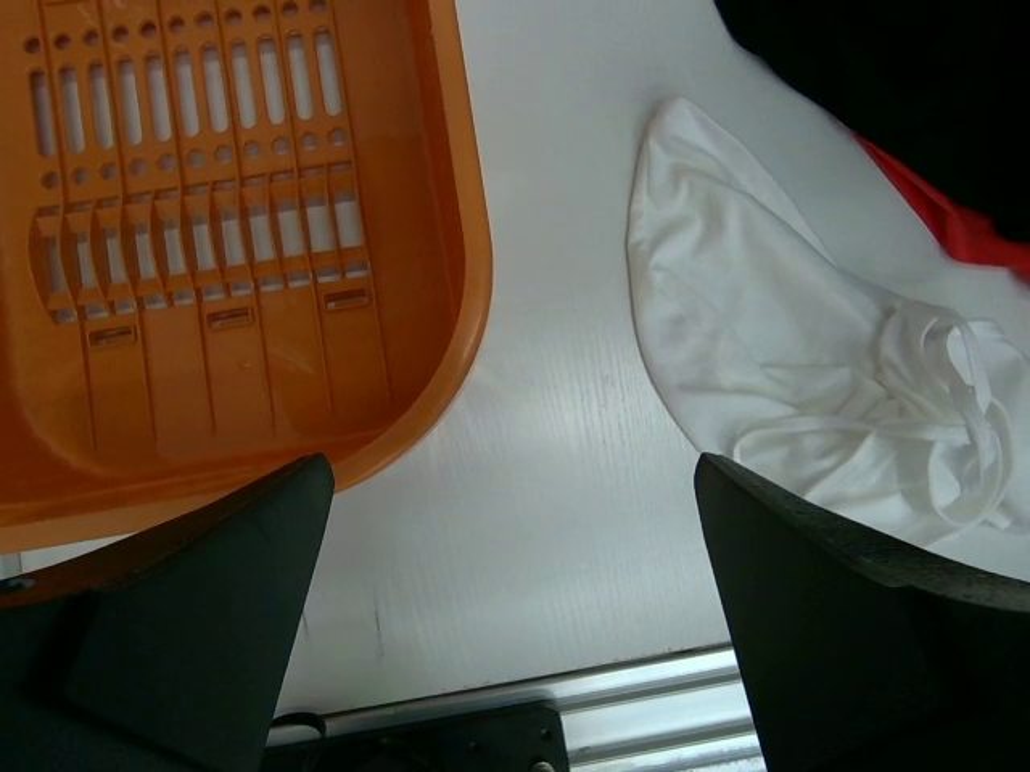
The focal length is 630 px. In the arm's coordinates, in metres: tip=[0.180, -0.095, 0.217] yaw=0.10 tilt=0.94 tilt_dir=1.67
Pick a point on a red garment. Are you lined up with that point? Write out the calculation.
Red garment: pixel (963, 232)
Spot straight below the gripper: (518, 447)
Error right in the picture ≈ 0.260 m
Error up in the picture ≈ 0.125 m
Picture right, in the arm's axes = (cos(yaw), sin(yaw)) = (cos(0.10), sin(0.10)) = (0.995, 0.100)
Picture up, in the arm's axes = (-sin(yaw), cos(yaw)) = (-0.100, 0.995)
Move = error right × picture right + error up × picture up = 0.260 × (0.995, 0.100) + 0.125 × (-0.100, 0.995) = (0.246, 0.150) m
Target = tip + move = (0.180, -0.095) + (0.246, 0.150) = (0.426, 0.055) m
Distance to move = √(0.246² + 0.150²) = 0.288 m
Lined up (within 0.02 m)? 0.288 ≥ 0.02, so no
